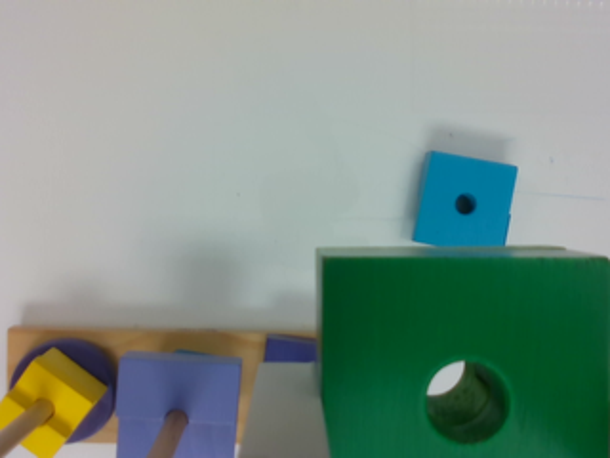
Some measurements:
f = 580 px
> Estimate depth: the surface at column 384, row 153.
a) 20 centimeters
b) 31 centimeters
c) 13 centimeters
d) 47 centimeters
d
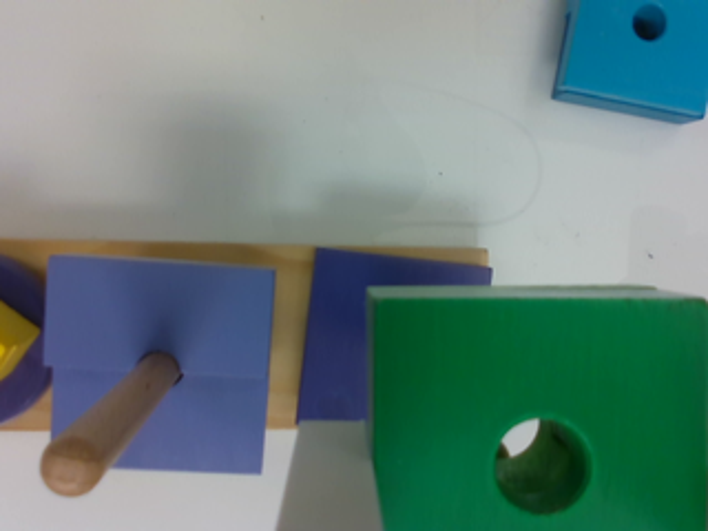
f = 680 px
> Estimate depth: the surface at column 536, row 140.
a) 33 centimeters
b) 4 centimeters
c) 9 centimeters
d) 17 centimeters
a
